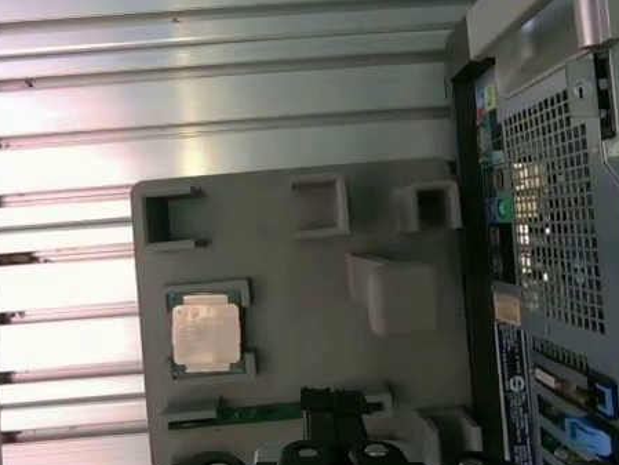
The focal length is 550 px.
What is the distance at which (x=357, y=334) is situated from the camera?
0.372m

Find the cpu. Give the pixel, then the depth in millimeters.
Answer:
[204,331], 352 millimeters

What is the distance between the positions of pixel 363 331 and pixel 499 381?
9.5 cm

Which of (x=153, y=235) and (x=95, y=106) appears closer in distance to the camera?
(x=153, y=235)

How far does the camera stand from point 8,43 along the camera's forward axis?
14.38 inches

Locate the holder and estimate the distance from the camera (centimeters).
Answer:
[273,224], 36.8 centimeters

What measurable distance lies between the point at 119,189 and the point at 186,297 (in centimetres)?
9.0

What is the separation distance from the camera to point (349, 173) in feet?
1.218

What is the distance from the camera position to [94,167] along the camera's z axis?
369mm

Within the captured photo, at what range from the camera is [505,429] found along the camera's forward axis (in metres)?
0.365

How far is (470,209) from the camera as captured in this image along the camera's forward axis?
14.36 inches

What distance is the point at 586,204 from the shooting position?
0.242 metres

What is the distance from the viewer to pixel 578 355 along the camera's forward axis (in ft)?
0.874

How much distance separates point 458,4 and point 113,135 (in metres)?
0.259

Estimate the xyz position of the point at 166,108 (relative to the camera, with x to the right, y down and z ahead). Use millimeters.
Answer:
(-99, -86, 370)

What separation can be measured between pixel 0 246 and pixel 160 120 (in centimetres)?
13.9

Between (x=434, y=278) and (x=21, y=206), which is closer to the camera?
(x=434, y=278)

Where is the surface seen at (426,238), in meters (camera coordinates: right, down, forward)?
(0.080, 0.003, 0.373)
